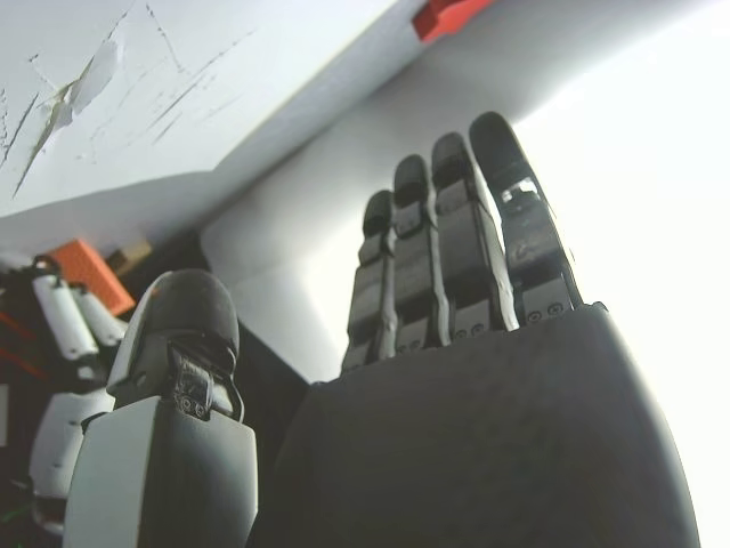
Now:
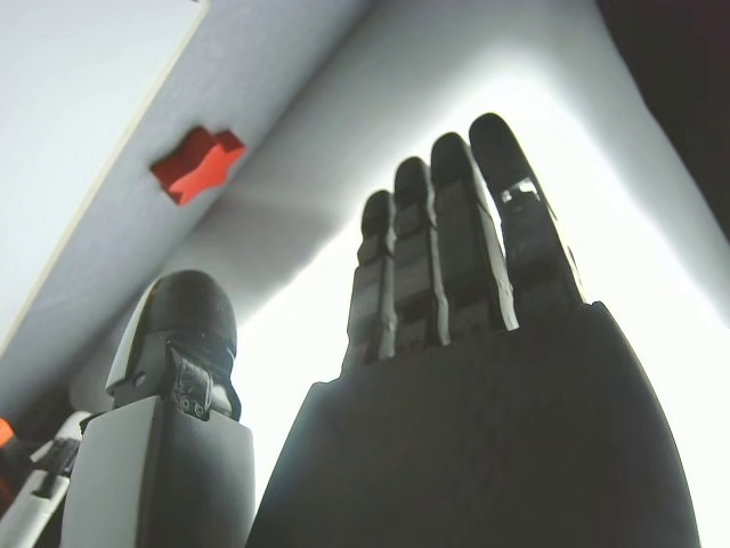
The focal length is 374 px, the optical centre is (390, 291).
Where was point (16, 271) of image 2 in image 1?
[313, 53]
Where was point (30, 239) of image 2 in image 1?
[347, 18]
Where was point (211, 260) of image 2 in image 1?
[381, 127]
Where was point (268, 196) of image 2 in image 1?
[466, 66]
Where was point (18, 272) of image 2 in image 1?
[312, 55]
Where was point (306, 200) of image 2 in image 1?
[504, 76]
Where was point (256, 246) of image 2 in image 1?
[430, 119]
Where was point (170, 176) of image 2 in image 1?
[444, 1]
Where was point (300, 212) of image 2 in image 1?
[492, 89]
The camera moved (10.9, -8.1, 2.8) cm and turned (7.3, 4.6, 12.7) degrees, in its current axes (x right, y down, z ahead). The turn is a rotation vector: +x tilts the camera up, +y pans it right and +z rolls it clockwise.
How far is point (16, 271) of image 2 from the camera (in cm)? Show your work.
Same point in image 1: (313, 53)
Lens distortion: too large to triangulate
Estimated depth: about 19.0 cm
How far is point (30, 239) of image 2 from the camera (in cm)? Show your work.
Same point in image 1: (347, 18)
Lens distortion: small
Corrected for the turn = (347, 18) rotated by (-7.3, -4.6, -12.7) degrees = (270, 99)
Shift in x = 270 - 30 = 240 px
Pixels from centre = 270 - 390 = -120 px
Depth = (focal length * move right - pixels from centre * move ahead) / shift = (374 * 10.9 - (-120) * 2.8) / 240 = (4076.6 - (-336)) / 240 = 4412.6 / 240 = 18.4 cm
